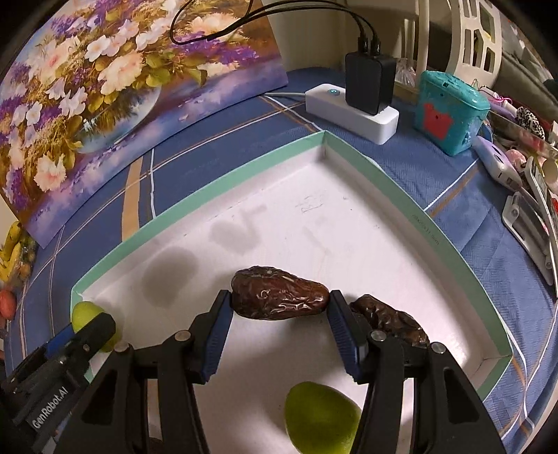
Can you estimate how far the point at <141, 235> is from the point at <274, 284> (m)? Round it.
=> around 0.12 m
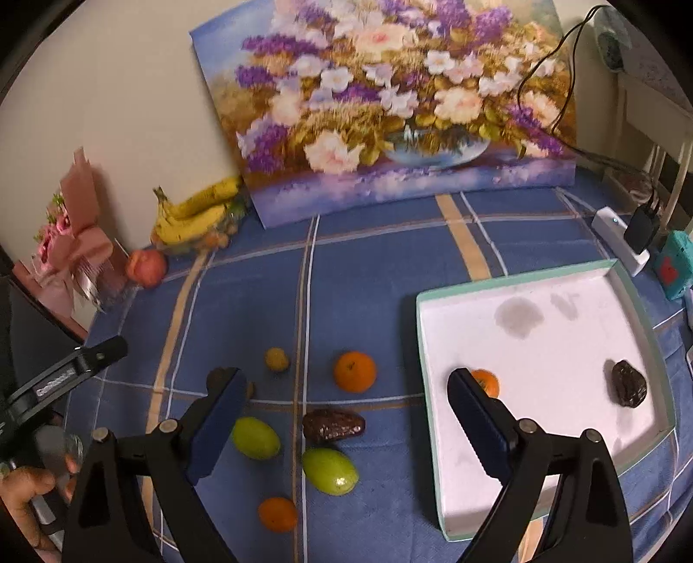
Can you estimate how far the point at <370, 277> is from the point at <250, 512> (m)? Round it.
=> around 0.30 m
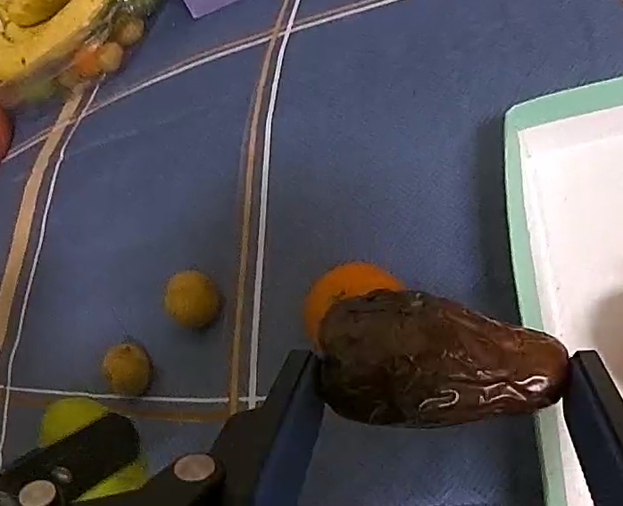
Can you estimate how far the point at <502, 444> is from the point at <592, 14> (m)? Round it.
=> around 0.20 m
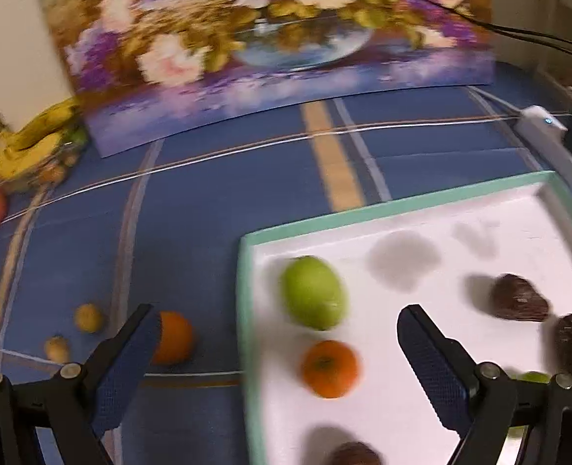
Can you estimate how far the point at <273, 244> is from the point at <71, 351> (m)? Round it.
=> around 0.21 m
